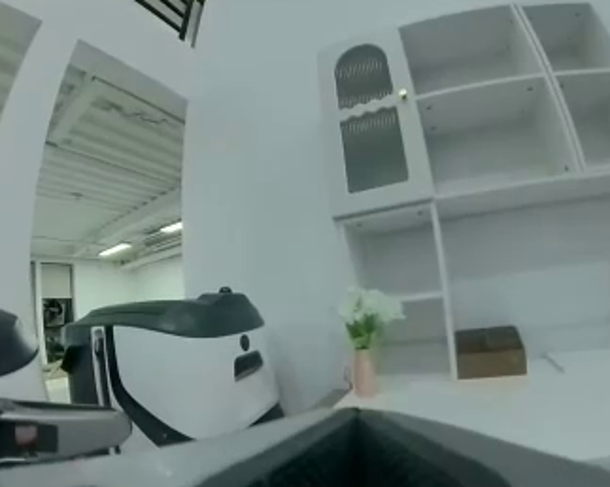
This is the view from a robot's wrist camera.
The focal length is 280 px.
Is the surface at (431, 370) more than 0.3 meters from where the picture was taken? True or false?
true
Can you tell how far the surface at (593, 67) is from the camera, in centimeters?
58.1 centimeters
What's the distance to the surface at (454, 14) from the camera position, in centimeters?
70.8 centimeters
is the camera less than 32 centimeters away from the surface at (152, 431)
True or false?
false
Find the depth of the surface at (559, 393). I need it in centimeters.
39.0 centimeters
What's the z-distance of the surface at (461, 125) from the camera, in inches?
33.4 inches
